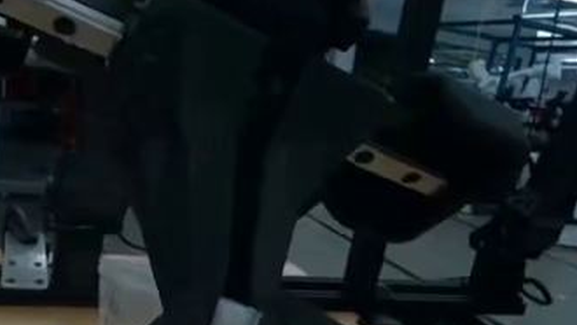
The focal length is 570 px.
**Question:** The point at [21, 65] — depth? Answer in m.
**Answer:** About 0.165 meters

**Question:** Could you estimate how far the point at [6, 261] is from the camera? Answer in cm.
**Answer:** About 60.3 centimeters

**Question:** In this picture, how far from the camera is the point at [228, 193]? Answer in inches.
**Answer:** About 5.3 inches

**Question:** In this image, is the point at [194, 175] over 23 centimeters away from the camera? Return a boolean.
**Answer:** False

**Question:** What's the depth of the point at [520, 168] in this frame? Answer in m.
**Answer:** About 0.199 meters

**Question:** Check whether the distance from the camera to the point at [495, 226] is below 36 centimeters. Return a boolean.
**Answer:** False

